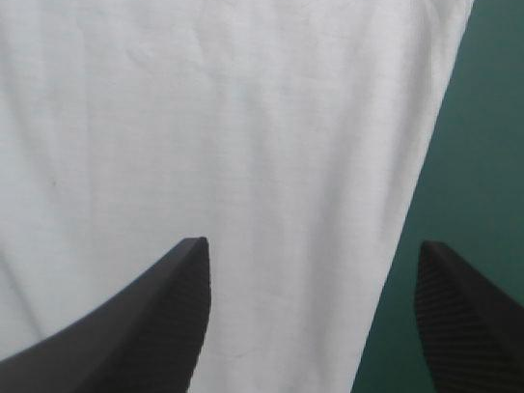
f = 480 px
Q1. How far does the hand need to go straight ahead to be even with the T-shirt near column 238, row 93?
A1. Around 9.3 cm

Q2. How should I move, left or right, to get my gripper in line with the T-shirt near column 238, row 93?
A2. Left

